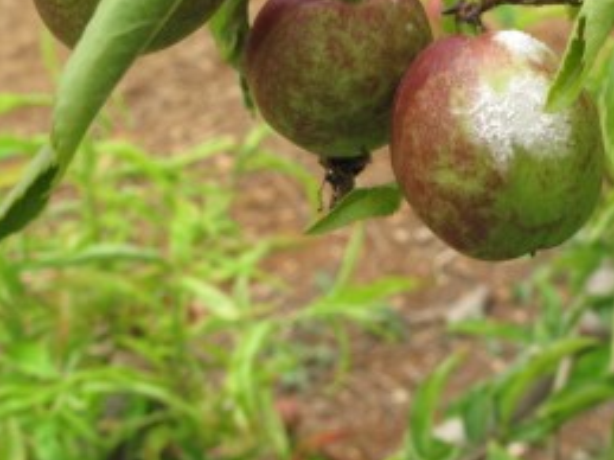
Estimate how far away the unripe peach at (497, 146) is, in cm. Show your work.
Edge pixels: (496, 30), (496, 262)
Real span ≈ 4.6 cm
Span in pixels = 262 − 30 = 232 px
Focal length ≈ 1920 px
Distance from the camera = focal length × real span / span in pixels = 1920 × 4.6 / 232 = 38.1 cm
